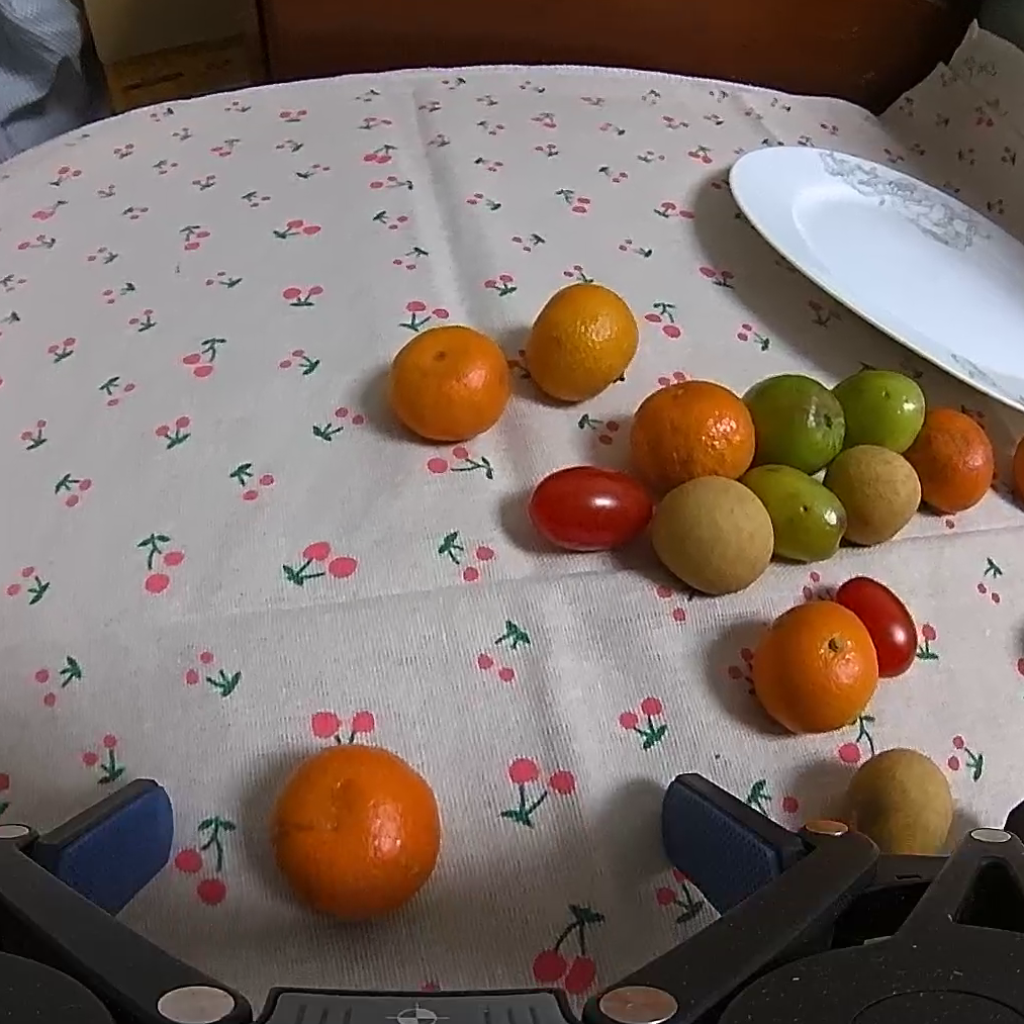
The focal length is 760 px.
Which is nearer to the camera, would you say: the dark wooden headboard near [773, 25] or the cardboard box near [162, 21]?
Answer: I'd say the dark wooden headboard.
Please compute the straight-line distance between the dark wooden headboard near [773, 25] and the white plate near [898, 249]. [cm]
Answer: Best guess: 19.5cm.
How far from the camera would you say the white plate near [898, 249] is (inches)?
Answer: Close to 10.2in.
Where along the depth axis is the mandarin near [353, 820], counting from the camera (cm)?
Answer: Estimated at 12.8cm.
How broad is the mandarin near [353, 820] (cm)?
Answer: Around 3.2cm across.
